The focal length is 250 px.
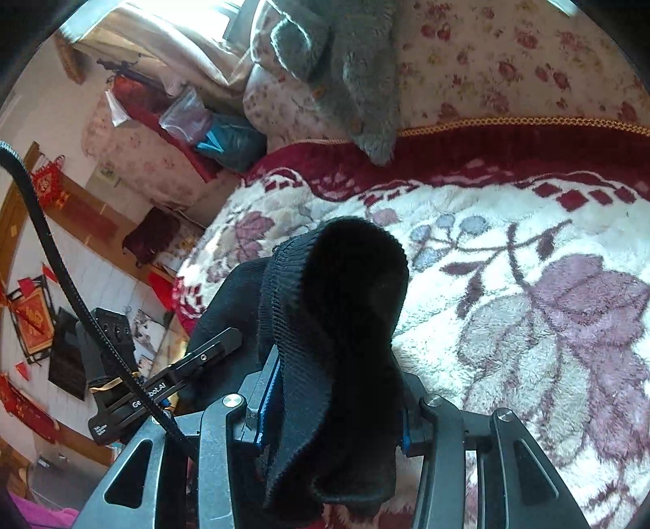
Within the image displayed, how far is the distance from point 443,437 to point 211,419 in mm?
73

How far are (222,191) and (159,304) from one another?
101.5cm

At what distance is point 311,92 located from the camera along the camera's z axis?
39.2cm

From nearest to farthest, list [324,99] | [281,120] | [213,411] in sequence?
[213,411] < [324,99] < [281,120]

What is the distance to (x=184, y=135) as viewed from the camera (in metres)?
0.666

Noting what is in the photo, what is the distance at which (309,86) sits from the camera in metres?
0.395

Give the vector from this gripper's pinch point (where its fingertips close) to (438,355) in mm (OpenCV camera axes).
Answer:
(70, 6, 18)

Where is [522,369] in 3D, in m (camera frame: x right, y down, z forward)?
(0.107, 0.044, 0.102)

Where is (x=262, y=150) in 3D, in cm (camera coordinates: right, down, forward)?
(-27.5, -58.3, 92.1)

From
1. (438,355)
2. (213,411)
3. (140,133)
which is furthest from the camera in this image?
(140,133)

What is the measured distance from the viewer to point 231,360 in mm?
225

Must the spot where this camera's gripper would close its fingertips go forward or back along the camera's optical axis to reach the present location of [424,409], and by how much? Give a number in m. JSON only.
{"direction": "back", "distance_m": 0.054}

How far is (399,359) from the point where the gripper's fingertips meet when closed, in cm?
6.4

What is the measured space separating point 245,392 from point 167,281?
1499 mm

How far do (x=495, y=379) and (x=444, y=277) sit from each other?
8.9 centimetres

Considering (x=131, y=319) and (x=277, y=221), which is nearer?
(x=277, y=221)

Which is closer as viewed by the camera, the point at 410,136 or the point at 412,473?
the point at 412,473

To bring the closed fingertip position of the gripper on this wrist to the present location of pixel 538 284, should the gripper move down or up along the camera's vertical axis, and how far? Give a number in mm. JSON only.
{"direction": "up", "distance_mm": 39}

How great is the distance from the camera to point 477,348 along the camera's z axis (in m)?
0.130

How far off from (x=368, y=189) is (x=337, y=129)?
148 mm

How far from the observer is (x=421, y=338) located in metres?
0.164

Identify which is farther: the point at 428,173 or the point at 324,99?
the point at 324,99

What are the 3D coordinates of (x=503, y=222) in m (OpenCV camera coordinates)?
(0.146, -0.055, 0.166)

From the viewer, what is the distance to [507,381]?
0.106m

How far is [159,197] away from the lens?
3.966ft

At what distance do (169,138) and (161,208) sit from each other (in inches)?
20.75

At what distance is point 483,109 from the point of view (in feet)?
0.675
